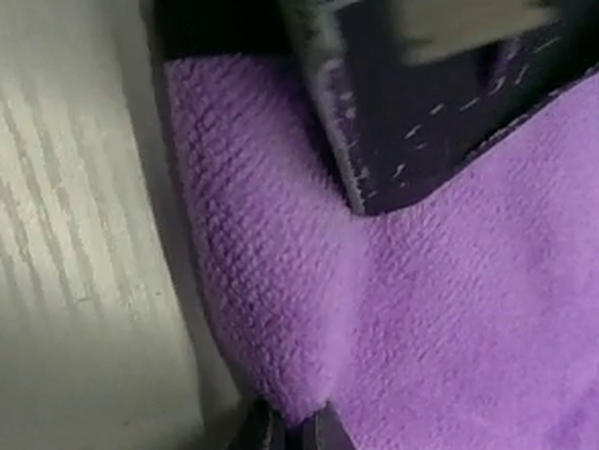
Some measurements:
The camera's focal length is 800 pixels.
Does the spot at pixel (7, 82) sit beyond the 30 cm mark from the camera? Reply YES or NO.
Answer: NO
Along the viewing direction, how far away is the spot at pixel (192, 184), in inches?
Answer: Maybe 5.0 in.
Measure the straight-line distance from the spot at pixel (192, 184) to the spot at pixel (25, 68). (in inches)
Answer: Roughly 1.2 in.
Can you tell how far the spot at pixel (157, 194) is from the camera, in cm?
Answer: The depth is 13.3 cm.
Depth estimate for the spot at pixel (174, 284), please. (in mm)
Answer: The camera is 137 mm from the spot at pixel (174, 284).
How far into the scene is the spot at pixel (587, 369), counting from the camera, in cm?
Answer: Maybe 18.4 cm.
